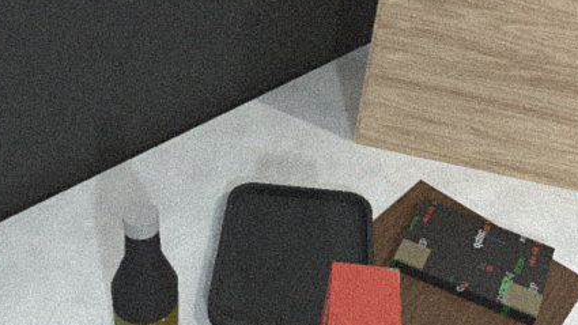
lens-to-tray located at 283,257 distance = 0.902 m
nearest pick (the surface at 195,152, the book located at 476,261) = the book located at 476,261
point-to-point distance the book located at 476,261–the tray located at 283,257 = 0.251 m
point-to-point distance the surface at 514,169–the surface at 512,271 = 0.218 m
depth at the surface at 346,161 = 1.061 m
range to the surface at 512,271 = 0.890 m
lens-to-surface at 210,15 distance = 1.027 m
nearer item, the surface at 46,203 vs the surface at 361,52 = the surface at 46,203
